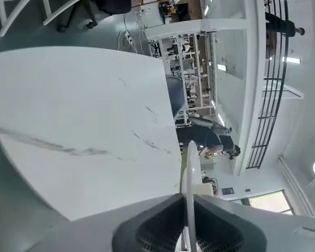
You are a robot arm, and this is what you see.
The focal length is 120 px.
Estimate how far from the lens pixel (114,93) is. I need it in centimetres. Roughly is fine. About 22 centimetres.
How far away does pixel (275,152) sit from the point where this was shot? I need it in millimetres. It's 3409 millimetres away.
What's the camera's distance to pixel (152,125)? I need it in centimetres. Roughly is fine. Pixel (152,125) sits about 39 centimetres away.
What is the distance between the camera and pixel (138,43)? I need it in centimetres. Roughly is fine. 215 centimetres or so.
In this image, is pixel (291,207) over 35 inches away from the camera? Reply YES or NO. YES
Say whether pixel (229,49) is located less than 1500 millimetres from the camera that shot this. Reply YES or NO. NO
